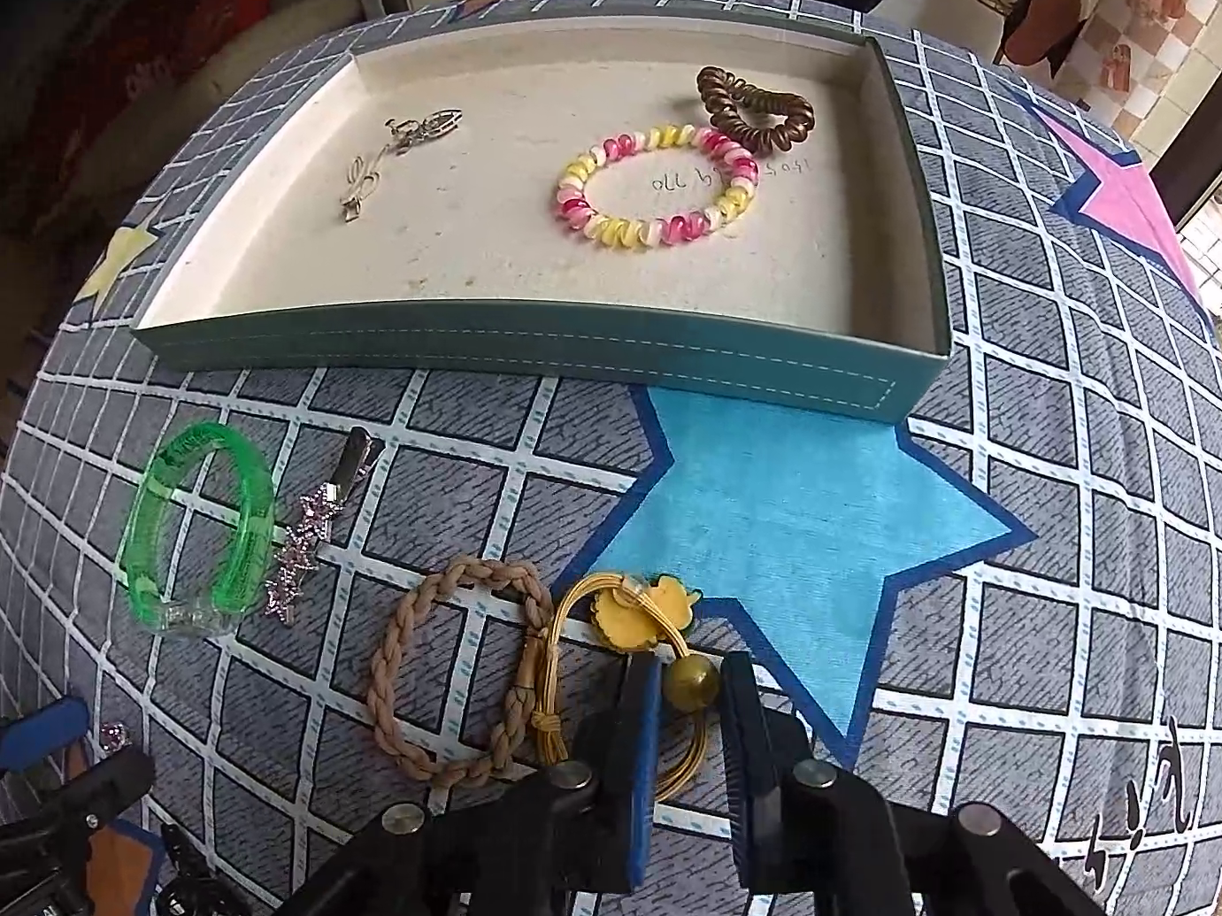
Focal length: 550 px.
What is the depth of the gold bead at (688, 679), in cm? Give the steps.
Real size ≈ 1.3 cm
Edge pixels: (675, 659), (706, 706)
Apparent size = √((706 - 675)² + (706 - 659)²) = 56 px
Depth = focal length · real size / apparent size = 550 · 1.3 / 56 = 12.8 cm
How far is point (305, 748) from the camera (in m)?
0.118
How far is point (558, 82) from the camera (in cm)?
19.1
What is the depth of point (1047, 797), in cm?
11.9
